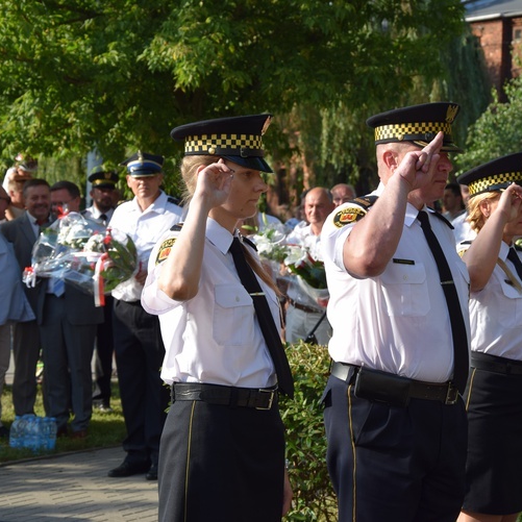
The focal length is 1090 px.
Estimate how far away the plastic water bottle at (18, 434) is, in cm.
914.1
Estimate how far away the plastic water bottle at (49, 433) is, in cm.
908.6
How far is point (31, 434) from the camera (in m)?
9.07
